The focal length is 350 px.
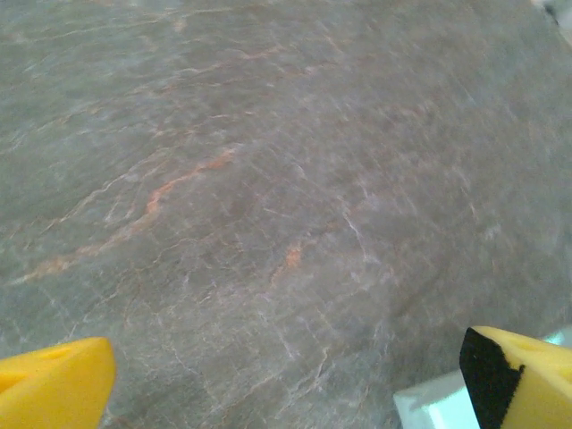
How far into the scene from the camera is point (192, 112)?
0.309 m

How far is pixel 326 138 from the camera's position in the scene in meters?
0.336

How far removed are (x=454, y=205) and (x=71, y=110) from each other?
350 millimetres

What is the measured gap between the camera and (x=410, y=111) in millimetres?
383

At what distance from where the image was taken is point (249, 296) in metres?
0.252

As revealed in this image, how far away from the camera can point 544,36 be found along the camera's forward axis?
541 millimetres

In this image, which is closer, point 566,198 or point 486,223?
point 486,223

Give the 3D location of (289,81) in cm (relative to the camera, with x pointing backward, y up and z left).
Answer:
(-35.5, 13.5, -0.8)

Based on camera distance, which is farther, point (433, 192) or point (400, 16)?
point (400, 16)

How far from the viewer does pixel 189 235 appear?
26.0cm

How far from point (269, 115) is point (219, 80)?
59 millimetres

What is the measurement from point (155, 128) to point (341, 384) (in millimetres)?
246

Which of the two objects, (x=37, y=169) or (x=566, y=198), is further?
(x=566, y=198)

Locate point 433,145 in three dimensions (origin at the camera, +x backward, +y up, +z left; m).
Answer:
(-0.370, 0.074, -0.160)

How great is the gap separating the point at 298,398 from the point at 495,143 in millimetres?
351

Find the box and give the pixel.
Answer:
(439, 407)

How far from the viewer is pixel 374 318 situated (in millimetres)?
269

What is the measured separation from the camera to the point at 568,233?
36.5 centimetres
